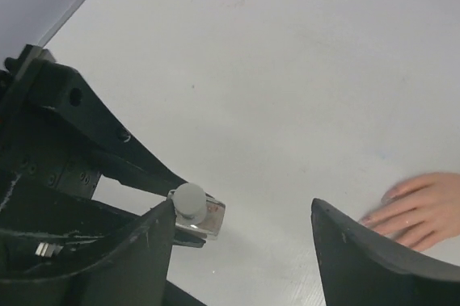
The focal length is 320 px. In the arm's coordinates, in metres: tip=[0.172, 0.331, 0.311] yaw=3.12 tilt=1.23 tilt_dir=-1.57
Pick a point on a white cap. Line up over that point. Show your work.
White cap: at (190, 198)
Where the gripper would land: (260, 257)
Gap right in the image ≈ -0.024 m
Gap up in the image ≈ 0.003 m
Image right, in the arm's axes = (cos(yaw), sin(yaw)) = (cos(3.12), sin(3.12)) = (-1.000, 0.022)
Image up, in the arm's axes = (-sin(yaw), cos(yaw)) = (-0.022, -1.000)
Move = gap right × image right + gap up × image up = -0.024 × (-1.000, 0.022) + 0.003 × (-0.022, -1.000) = (0.024, -0.004) m
Target = tip + move = (0.172, 0.331) + (0.024, -0.004) = (0.196, 0.327) m
Distance to move = √(0.024² + (-0.004)²) = 0.024 m
Lined up before moving (within 0.02 m)? 0.024 ≥ 0.02, so no
